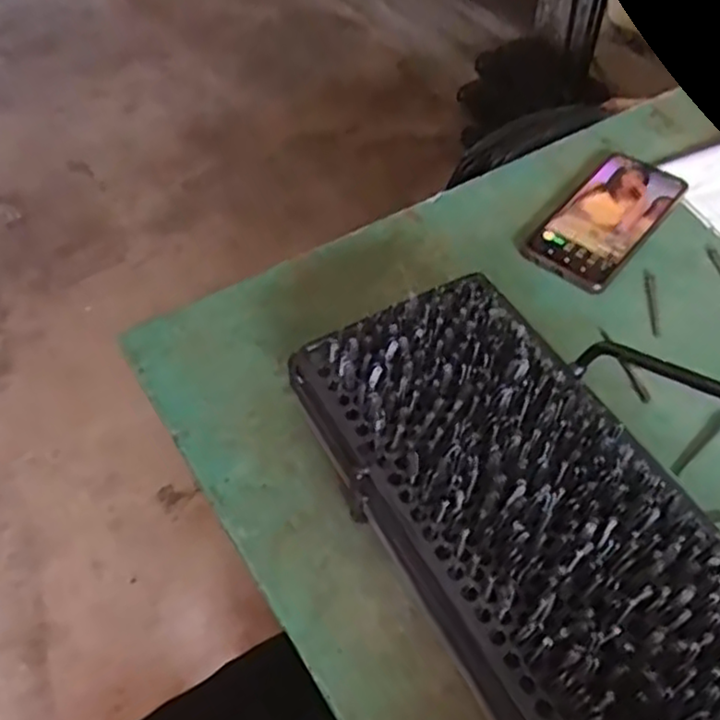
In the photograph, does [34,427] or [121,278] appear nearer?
[34,427]

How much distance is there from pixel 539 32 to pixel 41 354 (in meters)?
1.185

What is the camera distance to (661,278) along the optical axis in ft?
1.852

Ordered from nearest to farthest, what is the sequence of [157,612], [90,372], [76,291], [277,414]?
[277,414] < [157,612] < [90,372] < [76,291]

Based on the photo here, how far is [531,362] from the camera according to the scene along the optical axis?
410 mm

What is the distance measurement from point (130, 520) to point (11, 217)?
2.619 feet

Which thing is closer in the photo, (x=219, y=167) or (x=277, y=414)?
(x=277, y=414)

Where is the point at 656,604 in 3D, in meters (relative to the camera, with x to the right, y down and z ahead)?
(0.136, 0.112, 0.320)

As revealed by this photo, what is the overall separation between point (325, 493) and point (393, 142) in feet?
4.864

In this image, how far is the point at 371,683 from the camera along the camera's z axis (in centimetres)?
37.6

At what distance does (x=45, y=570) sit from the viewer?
1060mm

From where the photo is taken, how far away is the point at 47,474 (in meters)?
1.172

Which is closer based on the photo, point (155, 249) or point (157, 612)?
point (157, 612)

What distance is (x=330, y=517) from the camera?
0.432 m

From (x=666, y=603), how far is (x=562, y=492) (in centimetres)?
6.8

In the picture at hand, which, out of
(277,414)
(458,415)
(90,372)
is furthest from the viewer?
(90,372)

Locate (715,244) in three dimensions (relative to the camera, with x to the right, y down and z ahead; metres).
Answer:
(0.300, -0.098, 0.589)

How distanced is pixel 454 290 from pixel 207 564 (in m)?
0.729

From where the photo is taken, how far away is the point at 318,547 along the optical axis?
1.374ft

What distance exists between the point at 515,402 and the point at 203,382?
0.227m

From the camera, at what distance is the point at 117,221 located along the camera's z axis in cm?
139.1

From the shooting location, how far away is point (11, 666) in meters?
0.940

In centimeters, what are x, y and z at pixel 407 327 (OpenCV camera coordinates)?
(2.9, -2.0, 42.2)
